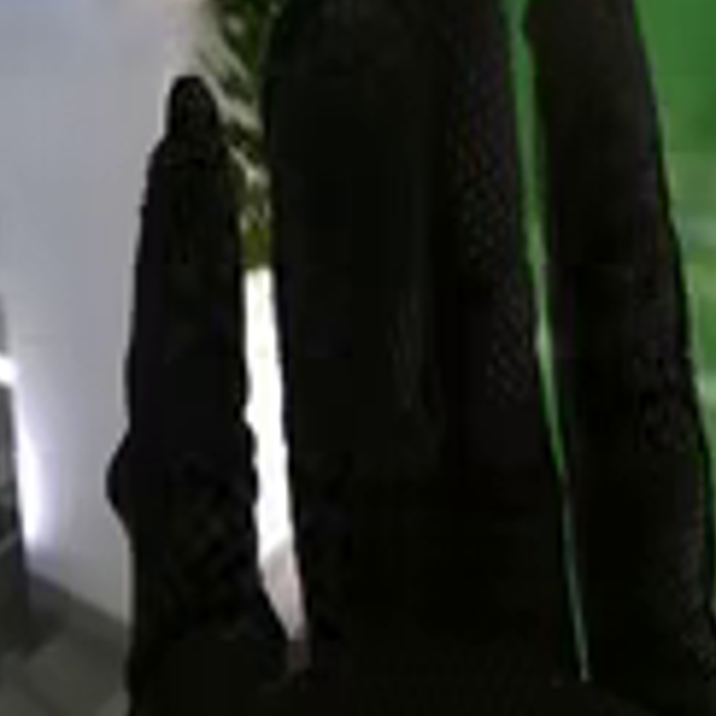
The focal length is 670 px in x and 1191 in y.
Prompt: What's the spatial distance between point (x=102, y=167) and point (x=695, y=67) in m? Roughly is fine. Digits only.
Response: 2.5

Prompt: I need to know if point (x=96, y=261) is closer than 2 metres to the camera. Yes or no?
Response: No

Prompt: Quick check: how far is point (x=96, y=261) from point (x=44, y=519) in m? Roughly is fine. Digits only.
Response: 0.9

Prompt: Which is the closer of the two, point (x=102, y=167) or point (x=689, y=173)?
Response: point (x=689, y=173)

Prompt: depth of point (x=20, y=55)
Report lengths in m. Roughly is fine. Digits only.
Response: 3.0

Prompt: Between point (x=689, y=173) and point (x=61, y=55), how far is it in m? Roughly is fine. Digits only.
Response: 2.6

